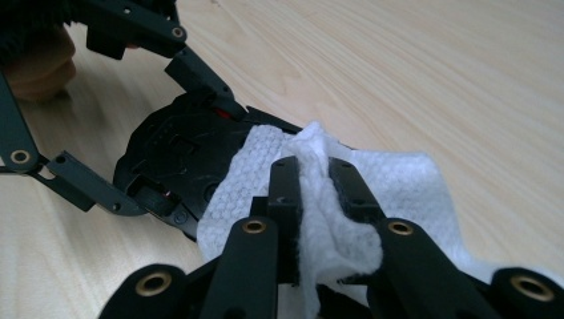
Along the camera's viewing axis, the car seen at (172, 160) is 13.4 centimetres out.
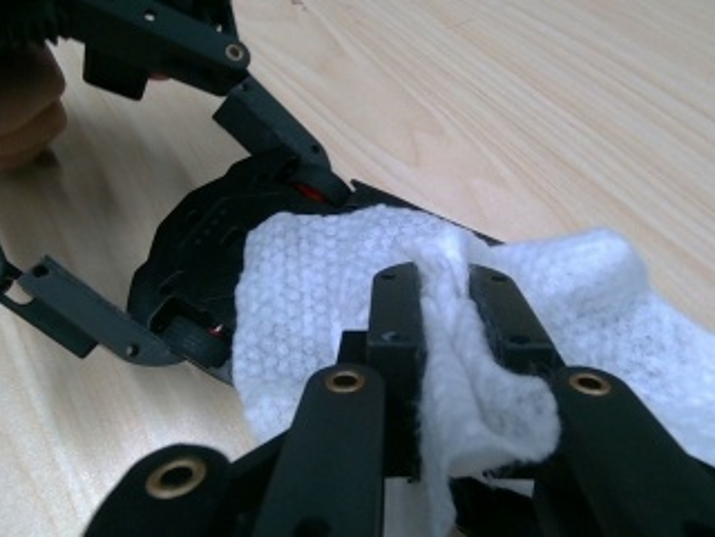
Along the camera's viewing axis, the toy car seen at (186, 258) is 14.0 centimetres out.
